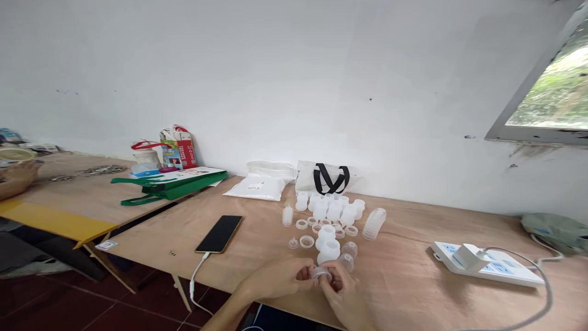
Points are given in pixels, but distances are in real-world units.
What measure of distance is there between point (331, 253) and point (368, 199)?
1.664ft

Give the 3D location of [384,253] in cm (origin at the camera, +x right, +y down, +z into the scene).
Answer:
(26.2, 34.5, 44.4)

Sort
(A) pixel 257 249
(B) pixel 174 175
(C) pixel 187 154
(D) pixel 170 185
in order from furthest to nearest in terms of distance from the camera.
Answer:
(C) pixel 187 154 → (B) pixel 174 175 → (D) pixel 170 185 → (A) pixel 257 249

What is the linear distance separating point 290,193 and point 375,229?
41.7 cm

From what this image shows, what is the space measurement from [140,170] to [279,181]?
0.785m

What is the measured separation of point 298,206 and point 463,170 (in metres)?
0.752

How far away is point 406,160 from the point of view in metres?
0.671

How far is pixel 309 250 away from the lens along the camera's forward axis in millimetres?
436

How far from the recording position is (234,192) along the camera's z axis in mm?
705

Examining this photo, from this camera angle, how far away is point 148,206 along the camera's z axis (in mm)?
597

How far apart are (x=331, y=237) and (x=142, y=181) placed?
2.634 ft

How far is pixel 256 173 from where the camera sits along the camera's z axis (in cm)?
89.2

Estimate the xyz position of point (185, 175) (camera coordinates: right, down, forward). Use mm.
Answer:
(-566, 55, 736)

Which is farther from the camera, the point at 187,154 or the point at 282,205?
the point at 187,154

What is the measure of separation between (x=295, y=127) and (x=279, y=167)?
11.81 inches

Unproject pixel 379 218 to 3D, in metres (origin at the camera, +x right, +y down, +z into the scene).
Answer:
(0.253, 0.212, 0.459)

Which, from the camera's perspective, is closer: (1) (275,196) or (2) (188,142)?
(1) (275,196)

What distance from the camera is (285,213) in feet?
1.698

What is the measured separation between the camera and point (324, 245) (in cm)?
36.8

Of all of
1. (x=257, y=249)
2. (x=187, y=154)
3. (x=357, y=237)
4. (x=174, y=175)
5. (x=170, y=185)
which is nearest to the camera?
(x=257, y=249)

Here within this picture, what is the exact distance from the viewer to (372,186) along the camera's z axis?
767mm

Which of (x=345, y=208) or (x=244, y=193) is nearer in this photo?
(x=345, y=208)

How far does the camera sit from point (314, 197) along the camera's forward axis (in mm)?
605
